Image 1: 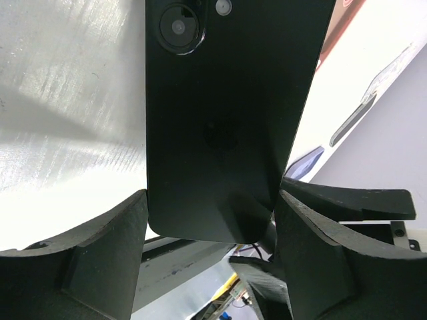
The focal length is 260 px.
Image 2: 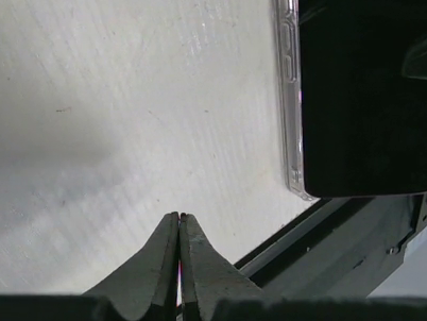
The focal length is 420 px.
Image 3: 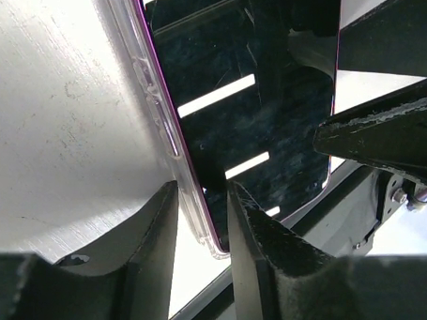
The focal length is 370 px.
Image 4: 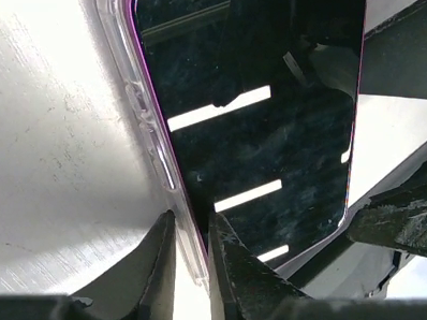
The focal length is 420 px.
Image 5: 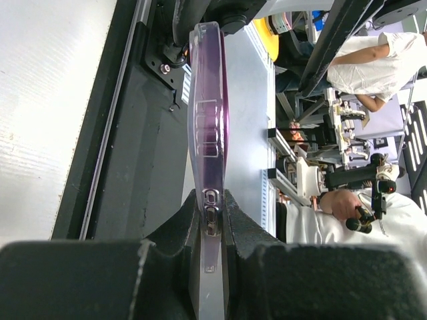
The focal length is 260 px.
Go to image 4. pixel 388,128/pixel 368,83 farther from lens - Pixel 388,128.
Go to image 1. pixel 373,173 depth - 31.1 in.
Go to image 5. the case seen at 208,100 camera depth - 3.3 in.
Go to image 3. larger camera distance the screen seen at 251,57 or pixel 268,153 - Pixel 268,153.
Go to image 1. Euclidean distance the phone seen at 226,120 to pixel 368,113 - 32.8 in.
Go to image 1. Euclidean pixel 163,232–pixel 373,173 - 32.1 in.
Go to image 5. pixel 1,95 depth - 7.7 in.
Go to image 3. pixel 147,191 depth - 5.5 in.
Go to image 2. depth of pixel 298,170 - 8.5 in.
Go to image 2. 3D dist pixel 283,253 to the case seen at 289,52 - 5.6 in.
